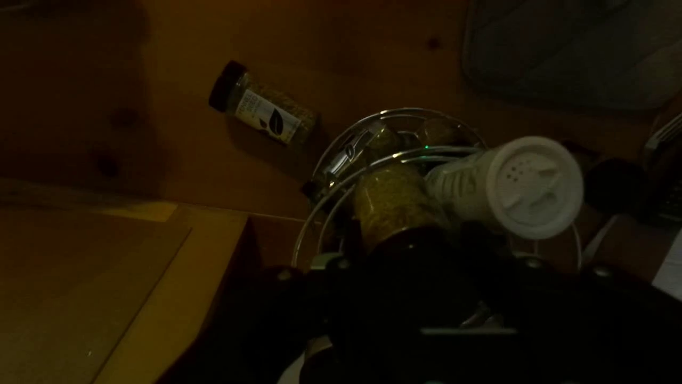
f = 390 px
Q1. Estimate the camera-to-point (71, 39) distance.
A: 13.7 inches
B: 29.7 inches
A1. A: 13.7 inches

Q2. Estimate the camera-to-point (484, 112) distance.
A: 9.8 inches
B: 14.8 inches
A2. B: 14.8 inches

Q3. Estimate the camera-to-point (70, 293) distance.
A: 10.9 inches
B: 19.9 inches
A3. A: 10.9 inches

